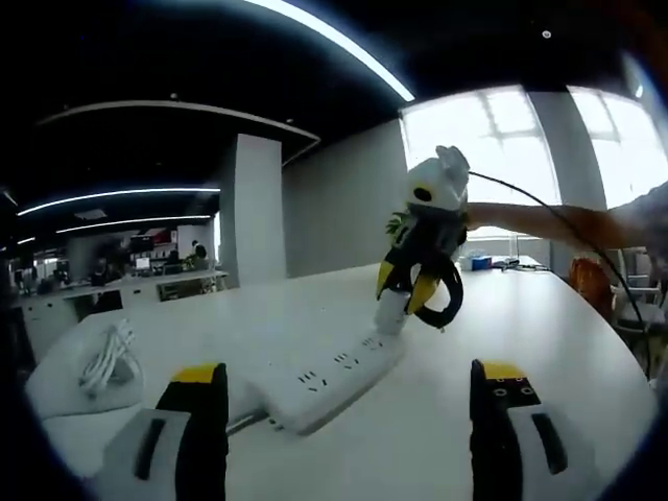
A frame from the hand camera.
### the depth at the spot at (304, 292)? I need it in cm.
71.9 centimeters

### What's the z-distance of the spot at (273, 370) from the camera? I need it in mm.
175 millimeters

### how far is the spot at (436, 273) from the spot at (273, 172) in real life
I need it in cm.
303.6 centimeters

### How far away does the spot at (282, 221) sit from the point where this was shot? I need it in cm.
290.3 centimeters

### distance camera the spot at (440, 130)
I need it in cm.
202.5 centimeters

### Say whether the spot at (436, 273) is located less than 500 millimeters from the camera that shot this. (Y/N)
Y

